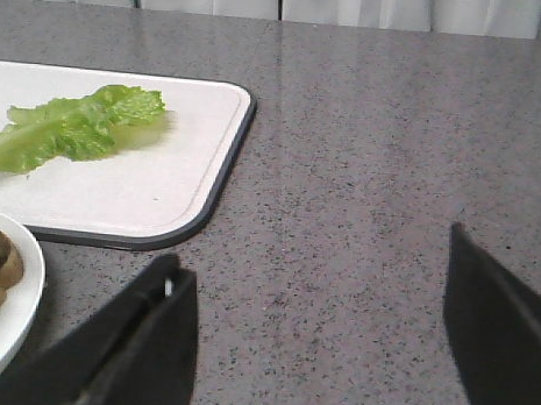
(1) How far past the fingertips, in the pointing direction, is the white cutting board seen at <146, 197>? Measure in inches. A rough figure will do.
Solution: The white cutting board seen at <146, 197> is 11 in ahead.
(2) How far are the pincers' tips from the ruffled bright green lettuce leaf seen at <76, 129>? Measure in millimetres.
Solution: About 411 mm from the ruffled bright green lettuce leaf seen at <76, 129>.
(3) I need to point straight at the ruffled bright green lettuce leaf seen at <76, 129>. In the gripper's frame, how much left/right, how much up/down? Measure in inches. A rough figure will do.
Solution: To center the ruffled bright green lettuce leaf seen at <76, 129> on the tool axis, the gripper moves 8 in left and 4 in down.
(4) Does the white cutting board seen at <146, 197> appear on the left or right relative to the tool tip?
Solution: Going by the photo, left.
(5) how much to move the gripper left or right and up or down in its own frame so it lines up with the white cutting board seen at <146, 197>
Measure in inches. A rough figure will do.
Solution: To center the white cutting board seen at <146, 197> on the tool axis, the gripper moves 5 in left and 5 in down.
